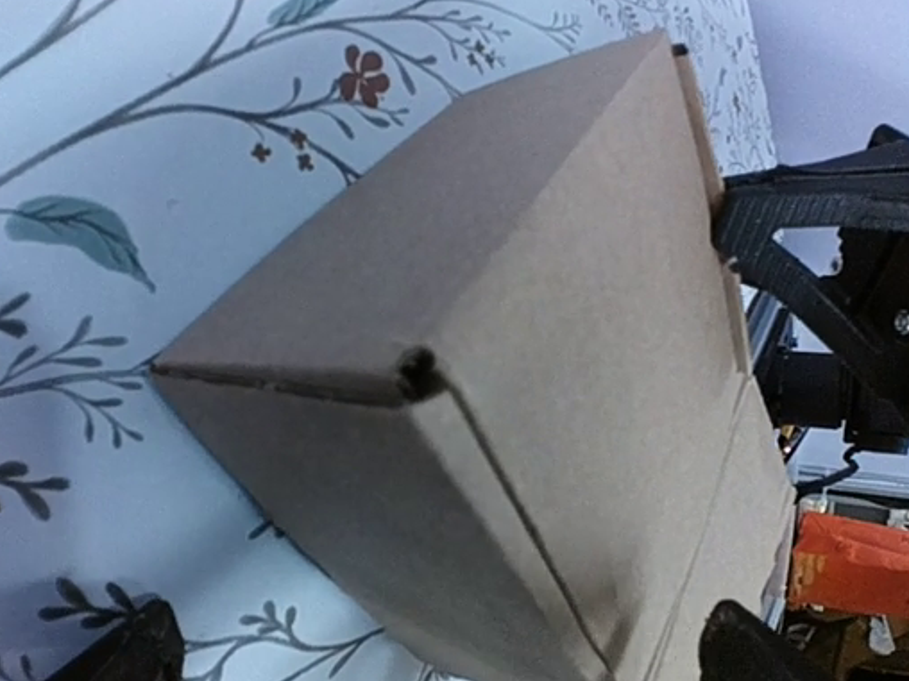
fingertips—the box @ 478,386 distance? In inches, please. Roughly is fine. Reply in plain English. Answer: The separation between the fingertips and the box @ 478,386 measures 2 inches.
